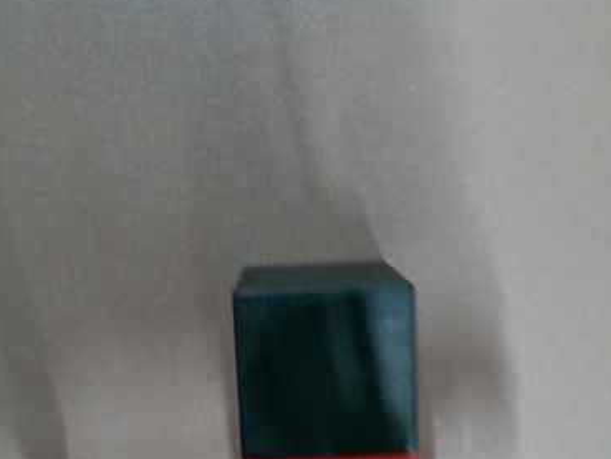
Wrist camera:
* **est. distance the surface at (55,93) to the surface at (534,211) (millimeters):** 117
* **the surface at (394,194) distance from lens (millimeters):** 154
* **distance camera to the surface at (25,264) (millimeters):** 153
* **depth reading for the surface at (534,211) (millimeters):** 155
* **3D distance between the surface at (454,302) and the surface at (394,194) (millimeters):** 30
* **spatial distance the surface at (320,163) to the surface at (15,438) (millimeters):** 101
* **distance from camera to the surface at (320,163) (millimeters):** 153
